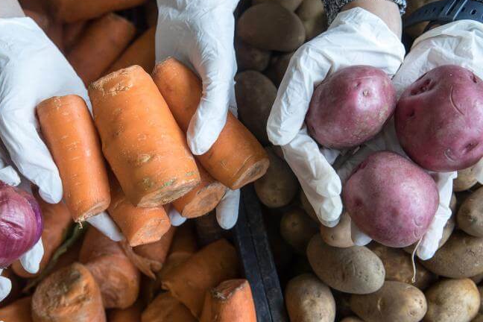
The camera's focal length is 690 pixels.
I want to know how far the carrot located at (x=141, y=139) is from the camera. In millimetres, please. 556 mm
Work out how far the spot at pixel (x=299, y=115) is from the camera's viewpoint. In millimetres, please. 545 mm
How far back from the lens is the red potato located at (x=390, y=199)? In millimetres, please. 514 mm
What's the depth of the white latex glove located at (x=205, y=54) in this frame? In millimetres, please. 589 mm
